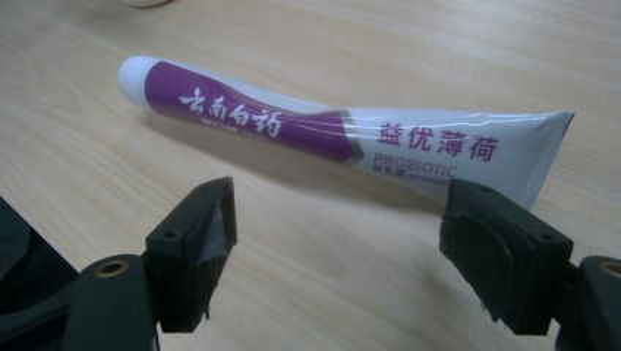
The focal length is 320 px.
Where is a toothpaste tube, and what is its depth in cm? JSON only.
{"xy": [421, 148], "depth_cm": 11.2}
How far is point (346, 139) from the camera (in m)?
0.118
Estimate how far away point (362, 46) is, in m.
0.180
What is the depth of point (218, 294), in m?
0.131
